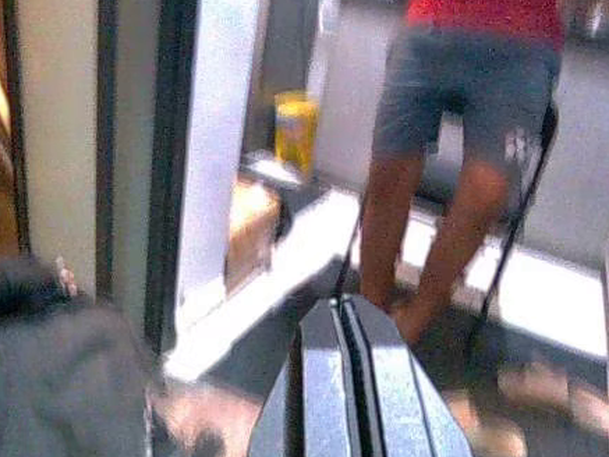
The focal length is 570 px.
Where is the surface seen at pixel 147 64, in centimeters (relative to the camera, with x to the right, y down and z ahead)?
(-26.5, -27.6, 94.5)

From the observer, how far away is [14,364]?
0.948ft

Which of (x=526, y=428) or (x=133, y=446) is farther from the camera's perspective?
(x=526, y=428)

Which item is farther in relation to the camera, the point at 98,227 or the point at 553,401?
the point at 553,401

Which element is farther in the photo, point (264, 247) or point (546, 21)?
point (264, 247)

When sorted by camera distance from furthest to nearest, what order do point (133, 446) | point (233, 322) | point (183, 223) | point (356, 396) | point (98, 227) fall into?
point (233, 322)
point (183, 223)
point (98, 227)
point (133, 446)
point (356, 396)

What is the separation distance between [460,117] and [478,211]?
199 millimetres

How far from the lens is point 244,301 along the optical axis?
139.7 cm

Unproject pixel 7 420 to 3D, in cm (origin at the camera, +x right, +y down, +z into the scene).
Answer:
(-14.2, 9.2, 26.2)

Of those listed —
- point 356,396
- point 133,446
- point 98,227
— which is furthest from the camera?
point 98,227

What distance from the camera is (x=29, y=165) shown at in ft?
3.244

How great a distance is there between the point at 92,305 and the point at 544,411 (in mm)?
1106

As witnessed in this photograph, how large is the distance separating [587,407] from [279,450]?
4.304 ft

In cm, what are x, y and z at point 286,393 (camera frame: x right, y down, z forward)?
(-0.3, 2.4, 8.1)

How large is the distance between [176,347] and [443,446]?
45.68 inches

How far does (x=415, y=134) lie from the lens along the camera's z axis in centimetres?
114.5

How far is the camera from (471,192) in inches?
42.92

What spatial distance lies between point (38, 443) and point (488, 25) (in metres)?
1.043

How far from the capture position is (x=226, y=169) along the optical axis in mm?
1158

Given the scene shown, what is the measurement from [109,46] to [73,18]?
3.30 inches

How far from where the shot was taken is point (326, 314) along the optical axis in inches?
3.71

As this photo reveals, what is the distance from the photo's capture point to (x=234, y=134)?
1.150m

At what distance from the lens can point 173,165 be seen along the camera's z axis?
1.006m
